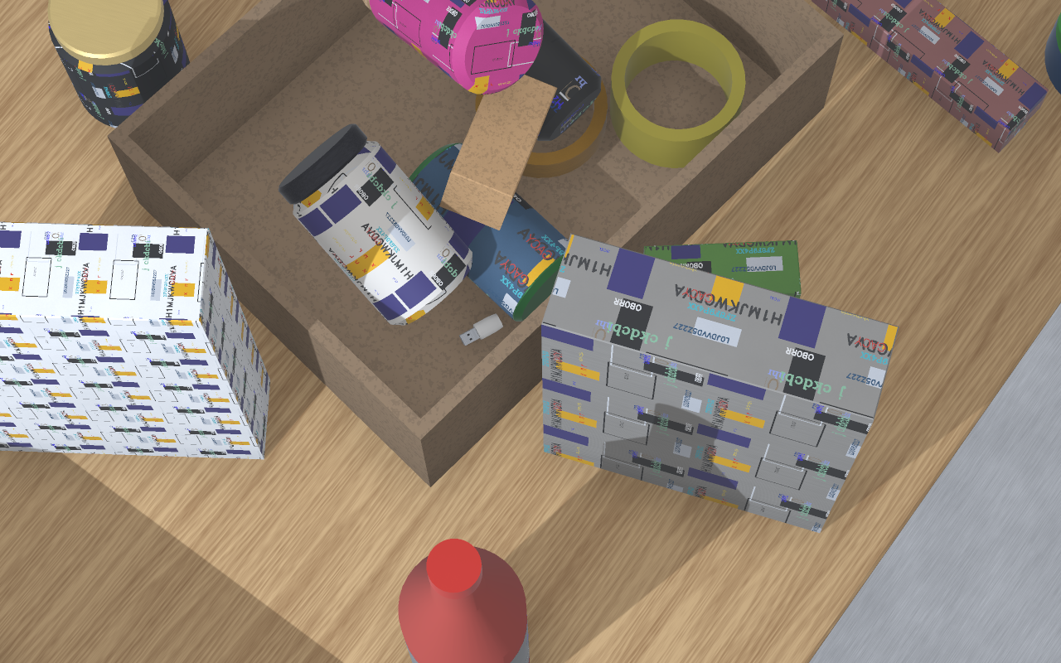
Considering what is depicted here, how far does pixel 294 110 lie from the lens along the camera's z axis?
162.6cm

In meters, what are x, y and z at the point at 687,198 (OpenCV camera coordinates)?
(0.106, -0.090, 1.507)

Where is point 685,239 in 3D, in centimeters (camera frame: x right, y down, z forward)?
(11.0, -6.5, 159.0)

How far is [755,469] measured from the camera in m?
1.43

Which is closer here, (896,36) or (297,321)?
(297,321)

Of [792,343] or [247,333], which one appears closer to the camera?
[792,343]

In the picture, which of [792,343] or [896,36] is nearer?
[792,343]

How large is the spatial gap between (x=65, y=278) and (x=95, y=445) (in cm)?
27.5

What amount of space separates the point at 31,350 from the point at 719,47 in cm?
54.5

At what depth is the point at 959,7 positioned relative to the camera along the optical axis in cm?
165.0

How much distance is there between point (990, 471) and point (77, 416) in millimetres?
1068

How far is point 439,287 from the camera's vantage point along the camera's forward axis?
148.0 cm

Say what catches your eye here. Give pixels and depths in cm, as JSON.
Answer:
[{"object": "jar", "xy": [376, 225], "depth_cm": 146.7}]

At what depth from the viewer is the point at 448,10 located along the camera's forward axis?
56.99 inches

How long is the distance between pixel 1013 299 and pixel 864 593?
661 mm

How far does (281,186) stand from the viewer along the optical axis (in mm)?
1481

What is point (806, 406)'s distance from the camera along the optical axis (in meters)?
1.28

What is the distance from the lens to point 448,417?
1437 mm
